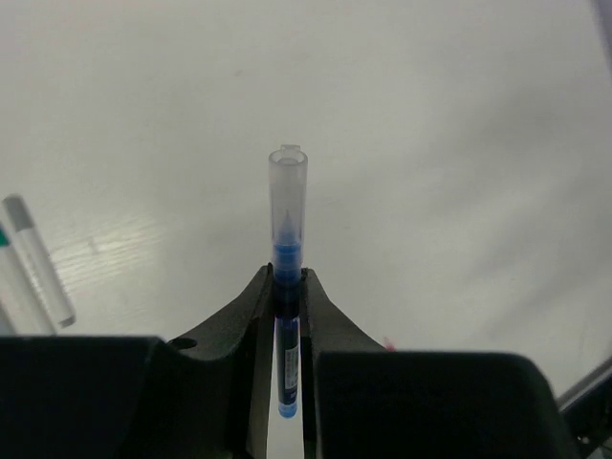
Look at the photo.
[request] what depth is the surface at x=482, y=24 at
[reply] Roughly 519 millimeters.
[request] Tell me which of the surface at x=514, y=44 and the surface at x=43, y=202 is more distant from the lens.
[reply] The surface at x=514, y=44.
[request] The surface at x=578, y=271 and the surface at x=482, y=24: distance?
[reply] Roughly 395 millimeters.
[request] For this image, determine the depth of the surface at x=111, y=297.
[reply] Roughly 349 millimeters.
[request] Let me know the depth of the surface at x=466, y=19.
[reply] Roughly 509 millimeters.
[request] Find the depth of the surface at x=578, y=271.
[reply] Roughly 570 millimeters.
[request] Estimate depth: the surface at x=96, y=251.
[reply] Roughly 346 millimeters.
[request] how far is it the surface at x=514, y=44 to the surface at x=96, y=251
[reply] Roughly 611 millimeters.
